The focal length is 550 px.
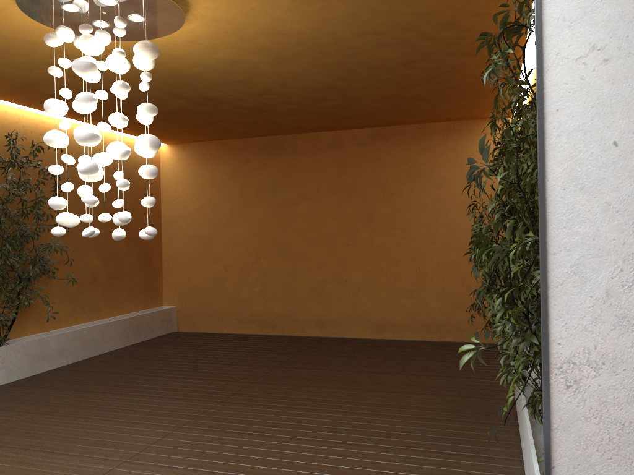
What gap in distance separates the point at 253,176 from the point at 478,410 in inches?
199

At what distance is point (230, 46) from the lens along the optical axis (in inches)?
172

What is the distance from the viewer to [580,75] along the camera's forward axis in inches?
70.4

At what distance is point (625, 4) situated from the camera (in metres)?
1.74

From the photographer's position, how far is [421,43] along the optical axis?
4400 millimetres

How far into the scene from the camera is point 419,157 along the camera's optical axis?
7.60 meters

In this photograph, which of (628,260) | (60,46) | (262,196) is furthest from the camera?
(262,196)

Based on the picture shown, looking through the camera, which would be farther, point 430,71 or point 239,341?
point 239,341

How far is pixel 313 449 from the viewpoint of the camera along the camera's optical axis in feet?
12.3

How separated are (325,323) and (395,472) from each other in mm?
4679

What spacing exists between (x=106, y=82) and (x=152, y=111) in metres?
2.18

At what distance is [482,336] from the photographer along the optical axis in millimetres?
7360

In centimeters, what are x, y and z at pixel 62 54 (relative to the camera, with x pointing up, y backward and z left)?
(149, -448, 207)

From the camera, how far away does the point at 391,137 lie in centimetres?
771

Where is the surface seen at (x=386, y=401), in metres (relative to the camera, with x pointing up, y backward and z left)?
(-1.44, -4.80, -0.61)

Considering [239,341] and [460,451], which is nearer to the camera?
[460,451]

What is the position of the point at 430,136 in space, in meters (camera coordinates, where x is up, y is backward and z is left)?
(1.38, -7.55, -1.56)

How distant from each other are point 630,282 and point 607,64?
0.70m

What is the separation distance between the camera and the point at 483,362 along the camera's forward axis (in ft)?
6.72

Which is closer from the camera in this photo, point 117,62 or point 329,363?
point 117,62

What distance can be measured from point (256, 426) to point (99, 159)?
7.50 feet

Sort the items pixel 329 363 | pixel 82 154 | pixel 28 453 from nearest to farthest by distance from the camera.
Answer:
pixel 28 453
pixel 329 363
pixel 82 154

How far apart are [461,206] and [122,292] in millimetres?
4930
